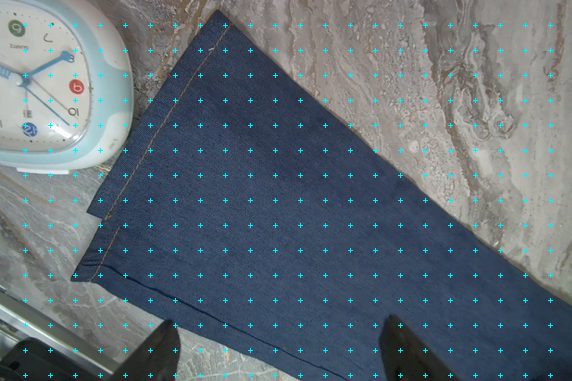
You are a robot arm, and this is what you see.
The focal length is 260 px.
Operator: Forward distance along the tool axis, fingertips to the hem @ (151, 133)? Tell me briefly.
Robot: Something like 130 mm.
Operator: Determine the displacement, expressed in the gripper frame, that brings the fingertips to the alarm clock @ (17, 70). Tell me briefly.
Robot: Move 146 mm left, 74 mm up and 101 mm forward.
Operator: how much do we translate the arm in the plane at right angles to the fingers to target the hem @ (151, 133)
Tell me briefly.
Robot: 93 mm left and 30 mm up should do it.
